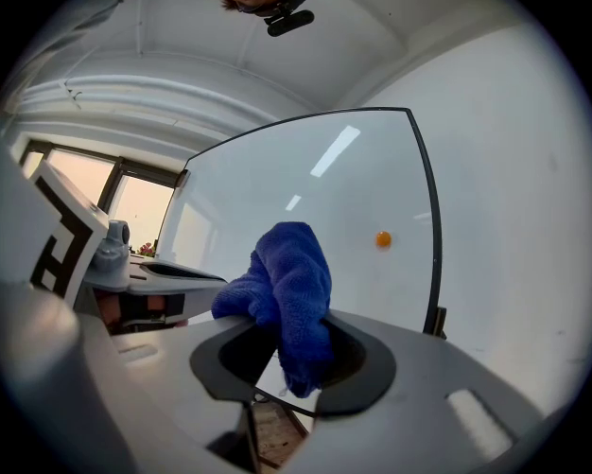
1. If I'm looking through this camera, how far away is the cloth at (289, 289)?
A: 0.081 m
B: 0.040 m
A
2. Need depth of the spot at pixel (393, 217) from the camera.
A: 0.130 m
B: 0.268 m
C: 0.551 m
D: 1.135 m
B
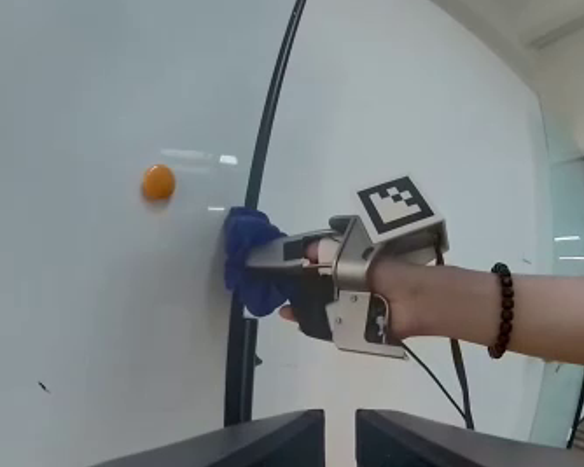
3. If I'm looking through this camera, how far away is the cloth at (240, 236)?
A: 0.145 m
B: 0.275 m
B
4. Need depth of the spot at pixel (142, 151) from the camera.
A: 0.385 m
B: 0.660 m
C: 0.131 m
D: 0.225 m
D
